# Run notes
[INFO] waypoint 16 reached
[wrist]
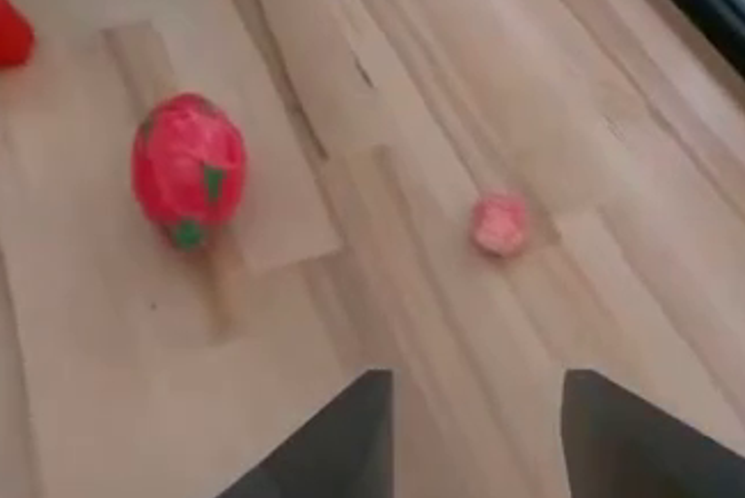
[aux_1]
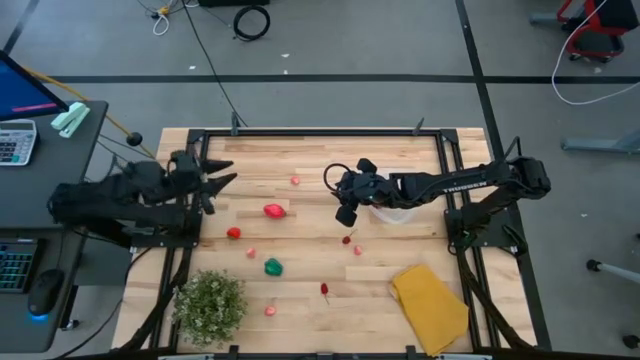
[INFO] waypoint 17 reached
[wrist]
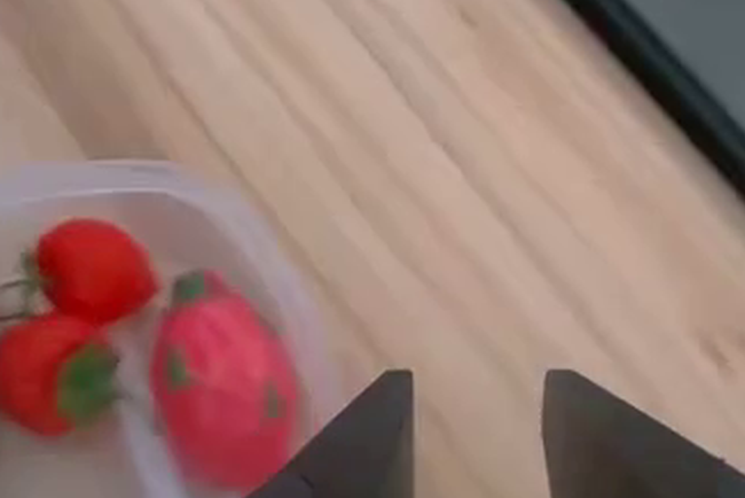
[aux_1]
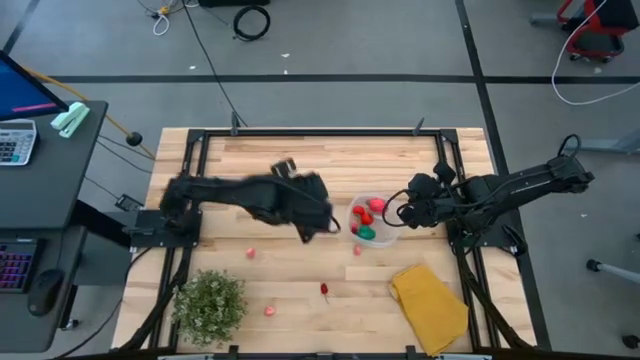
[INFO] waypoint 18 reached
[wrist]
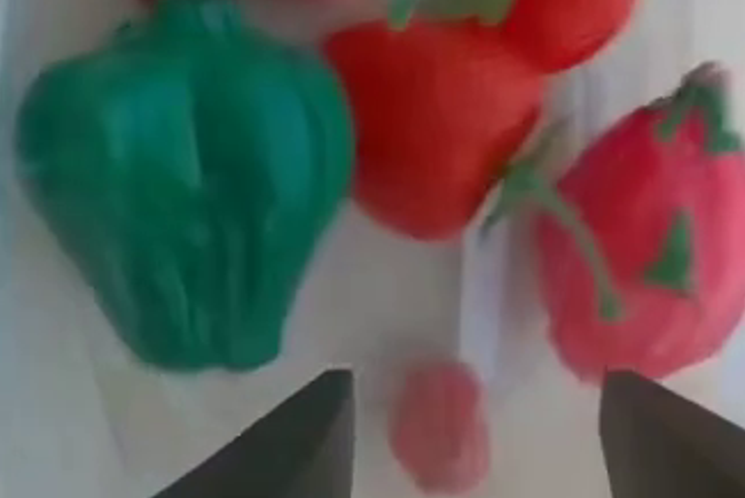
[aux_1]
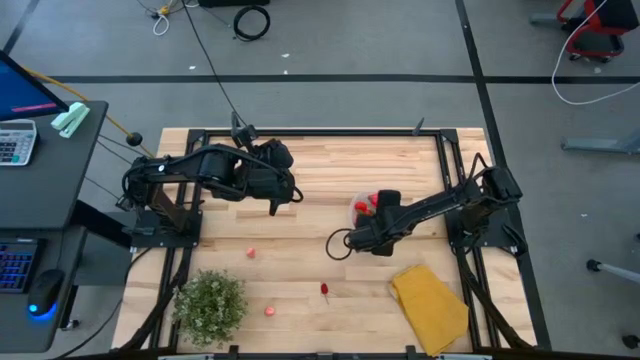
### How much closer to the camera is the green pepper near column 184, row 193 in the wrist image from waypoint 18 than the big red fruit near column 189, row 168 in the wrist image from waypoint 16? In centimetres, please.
19 cm.

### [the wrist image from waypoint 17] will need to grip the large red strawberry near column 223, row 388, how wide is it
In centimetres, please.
Around 5 cm.

